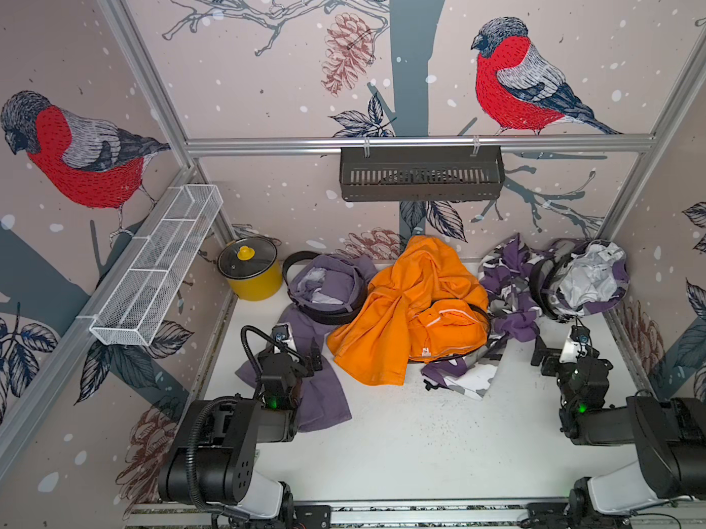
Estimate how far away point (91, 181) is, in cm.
69.4
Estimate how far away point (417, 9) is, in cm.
76.4
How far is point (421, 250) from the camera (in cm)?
109.6
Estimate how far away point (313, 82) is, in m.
0.867
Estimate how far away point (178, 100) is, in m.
0.877
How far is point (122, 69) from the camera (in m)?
0.775
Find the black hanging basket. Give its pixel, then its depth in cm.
(381, 174), 108.2 cm
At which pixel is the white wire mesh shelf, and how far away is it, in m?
(152, 268), 0.791 m
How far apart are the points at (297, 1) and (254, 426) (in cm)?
81.7
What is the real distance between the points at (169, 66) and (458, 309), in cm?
90.2
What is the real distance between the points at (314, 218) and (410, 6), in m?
0.598
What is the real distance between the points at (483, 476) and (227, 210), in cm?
100.9
